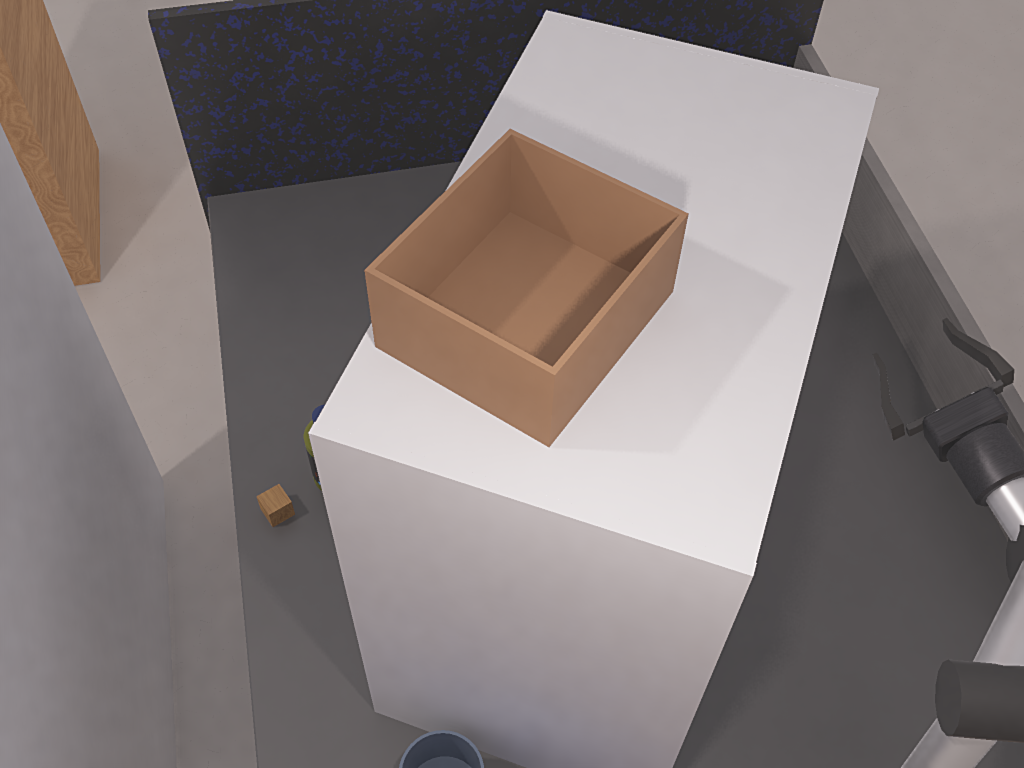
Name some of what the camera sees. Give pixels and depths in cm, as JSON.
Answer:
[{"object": "cube", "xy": [275, 505], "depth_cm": 134.3}]

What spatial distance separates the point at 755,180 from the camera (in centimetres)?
93.6

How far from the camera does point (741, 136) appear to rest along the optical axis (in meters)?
0.968

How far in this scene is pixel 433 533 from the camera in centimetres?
83.6

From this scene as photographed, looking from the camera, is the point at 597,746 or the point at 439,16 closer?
the point at 597,746

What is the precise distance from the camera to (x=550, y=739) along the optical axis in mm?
1100

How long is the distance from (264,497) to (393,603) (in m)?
0.430

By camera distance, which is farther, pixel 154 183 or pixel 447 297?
pixel 154 183

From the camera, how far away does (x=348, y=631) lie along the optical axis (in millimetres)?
1283

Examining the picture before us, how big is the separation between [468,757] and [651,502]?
53.8 cm

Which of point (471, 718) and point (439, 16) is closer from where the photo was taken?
point (471, 718)

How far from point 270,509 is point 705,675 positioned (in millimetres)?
650

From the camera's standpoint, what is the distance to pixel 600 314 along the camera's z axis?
29.11 inches

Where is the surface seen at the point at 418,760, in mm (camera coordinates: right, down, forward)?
(-98, 393, 1175)

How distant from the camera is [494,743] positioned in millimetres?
1170

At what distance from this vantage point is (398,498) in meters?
0.812

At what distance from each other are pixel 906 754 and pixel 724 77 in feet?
2.429

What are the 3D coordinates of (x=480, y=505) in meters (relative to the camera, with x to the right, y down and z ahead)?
(-0.022, 0.084, 0.777)
